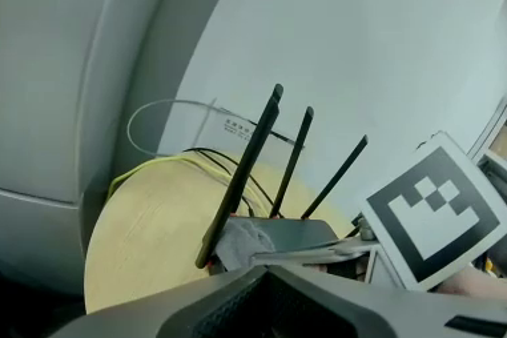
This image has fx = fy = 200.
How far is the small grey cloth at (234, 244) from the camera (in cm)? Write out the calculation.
True size ~ 5.3 cm
Opposite edges: (218, 255), (260, 229)
Size in pixels = sqrt((260 - 218)**2 + (255 - 229)**2) = 49 px
Depth = focal length * true size / size in pixels = 200 * 5.3 / 49 = 21.6 cm
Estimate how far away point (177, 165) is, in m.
0.367
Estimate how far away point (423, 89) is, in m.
0.620
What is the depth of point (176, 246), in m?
0.239
